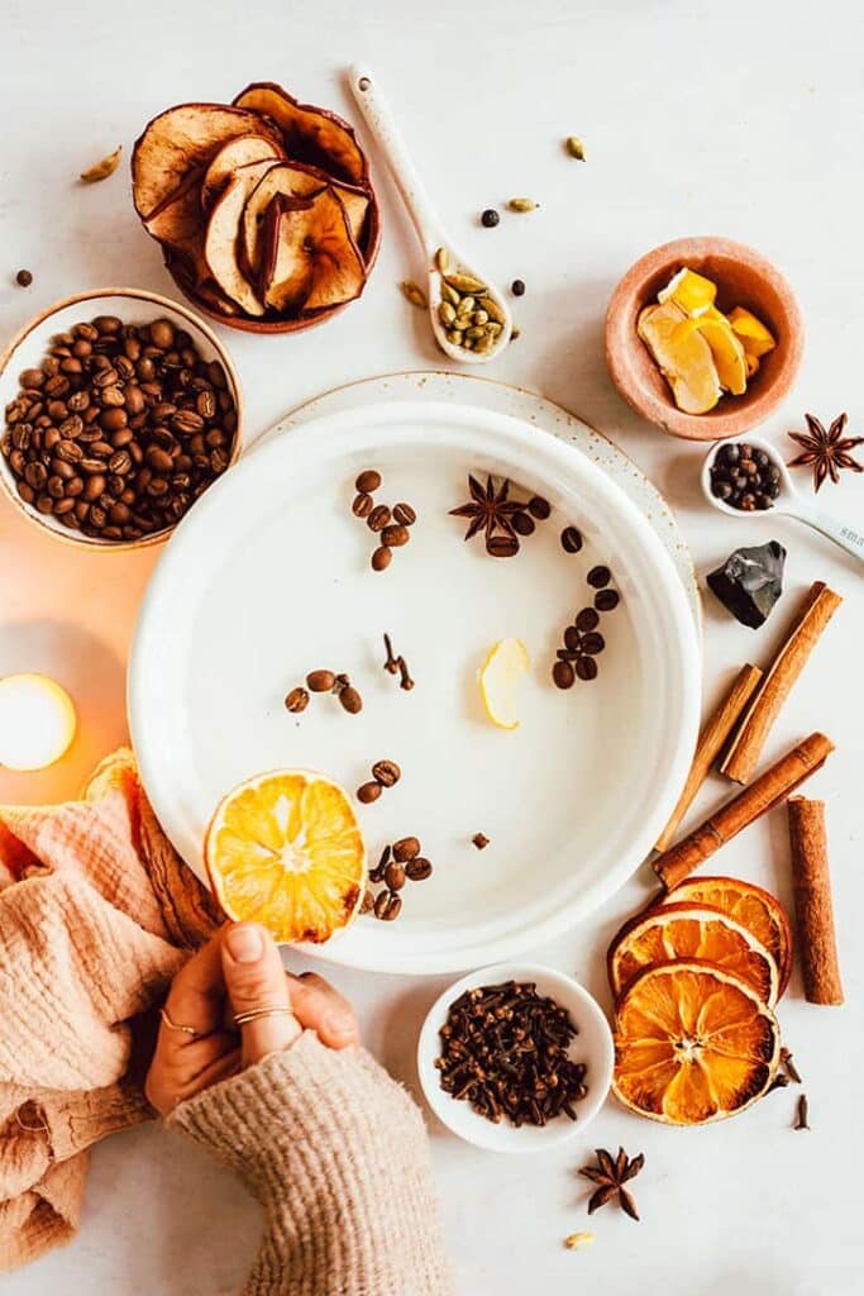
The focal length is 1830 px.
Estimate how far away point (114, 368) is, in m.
0.734
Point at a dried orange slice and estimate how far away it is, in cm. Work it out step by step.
Position in the image: (287, 856)
Edge pixels: (251, 778), (328, 938)
Span in the image = √((328 − 251)² + (938 − 778)²) = 178 px
Physical span ≈ 6.7 cm
Depth = focal length × physical span ÷ span in the image = 1830 × 6.7 ÷ 178 = 68.9 cm
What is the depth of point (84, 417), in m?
0.733
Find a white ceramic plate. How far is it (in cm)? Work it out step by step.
Position in the image: (444, 623)
Edge pixels: (180, 525), (662, 820)
Span in the image = √((662 − 180)² + (820 − 525)²) = 565 px
Physical span ≈ 23.3 cm
Depth = focal length × physical span ÷ span in the image = 1830 × 23.3 ÷ 565 = 75.5 cm
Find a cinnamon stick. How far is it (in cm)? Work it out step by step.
Position in the image: (812, 901)
Edge pixels: (802, 797), (822, 1003)
Span in the image = √((822 − 802)² + (1003 − 797)²) = 207 px
Physical span ≈ 8.8 cm
Depth = focal length × physical span ÷ span in the image = 1830 × 8.8 ÷ 207 = 77.8 cm
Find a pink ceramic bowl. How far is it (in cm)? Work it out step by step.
Position in the image: (734, 289)
Edge pixels: (648, 419), (759, 256)
Span in the image = √((759 − 648)² + (419 − 256)²) = 197 px
Physical span ≈ 8.0 cm
Depth = focal length × physical span ÷ span in the image = 1830 × 8.0 ÷ 197 = 74.3 cm
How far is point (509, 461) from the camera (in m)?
0.736
